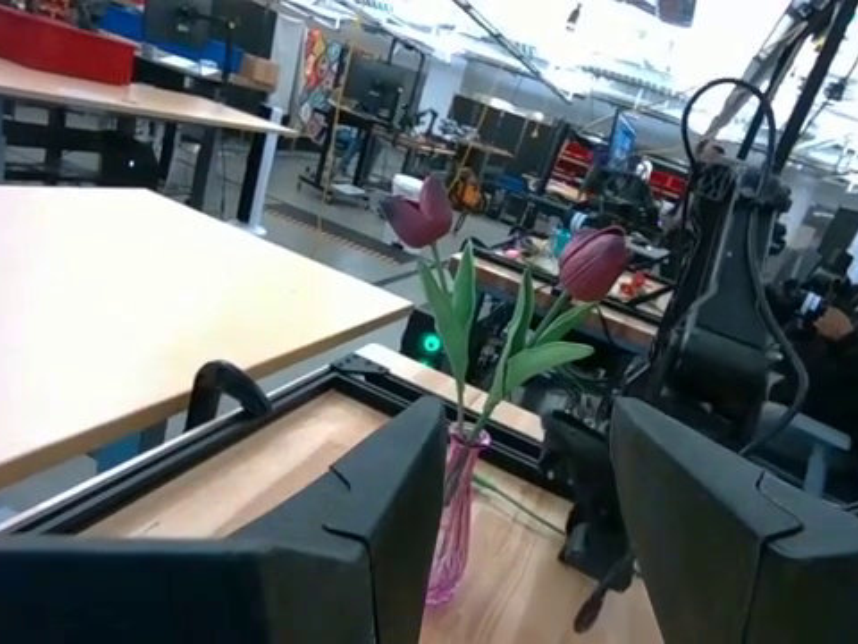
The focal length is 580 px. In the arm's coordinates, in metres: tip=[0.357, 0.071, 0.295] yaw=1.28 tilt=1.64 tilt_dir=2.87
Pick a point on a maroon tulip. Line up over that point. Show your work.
Maroon tulip: at (596, 253)
Where the gripper would land: below the picture
Offset right in the picture ~ 0.057 m
Offset up in the picture ~ 0.250 m
Picture right, in the arm's axes = (cos(yaw), sin(yaw)) = (cos(1.28), sin(1.28)) = (0.287, 0.958)
Picture up, in the arm's axes = (-sin(yaw), cos(yaw)) = (-0.958, 0.287)
Move = offset right * picture right + offset up * picture up = 0.057 * (0.287, 0.958) + 0.250 * (-0.958, 0.287) = (-0.223, 0.126) m
New position = tip + move = (0.357, 0.071) + (-0.223, 0.126) = (0.134, 0.197) m
Distance to move = sqrt((-0.223)**2 + 0.126**2) = 0.256 m
Already lined up (within 0.02 m)? 0.256 >= 0.02, so no
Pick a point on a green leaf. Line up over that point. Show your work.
Green leaf: at (453, 337)
Where the gripper would land: below the picture
Offset right in the picture ~ -0.008 m
Offset up in the picture ~ 0.312 m
Picture right, in the arm's axes = (cos(yaw), sin(yaw)) = (cos(1.28), sin(1.28)) = (0.287, 0.958)
Picture up, in the arm's axes = (-sin(yaw), cos(yaw)) = (-0.958, 0.287)
Move = offset right * picture right + offset up * picture up = -0.008 * (0.287, 0.958) + 0.312 * (-0.958, 0.287) = (-0.301, 0.082) m
New position = tip + move = (0.357, 0.071) + (-0.301, 0.082) = (0.056, 0.153) m
Distance to move = sqrt((-0.301)**2 + 0.082**2) = 0.312 m
Already lined up (within 0.02 m)? 0.312 >= 0.02, so no
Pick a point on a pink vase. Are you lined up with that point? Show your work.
Pink vase: at (449, 562)
Where the gripper would land: below the picture
Offset right in the picture ~ 0.043 m
Offset up in the picture ~ 0.298 m
Picture right, in the arm's axes = (cos(yaw), sin(yaw)) = (cos(1.28), sin(1.28)) = (0.287, 0.958)
Picture up, in the arm's axes = (-sin(yaw), cos(yaw)) = (-0.958, 0.287)
Move = offset right * picture right + offset up * picture up = 0.043 * (0.287, 0.958) + 0.298 * (-0.958, 0.287) = (-0.273, 0.127) m
New position = tip + move = (0.357, 0.071) + (-0.273, 0.127) = (0.084, 0.198) m
Distance to move = sqrt((-0.273)**2 + 0.127**2) = 0.301 m
Lined up (within 0.02 m)? 0.301 >= 0.02, so no
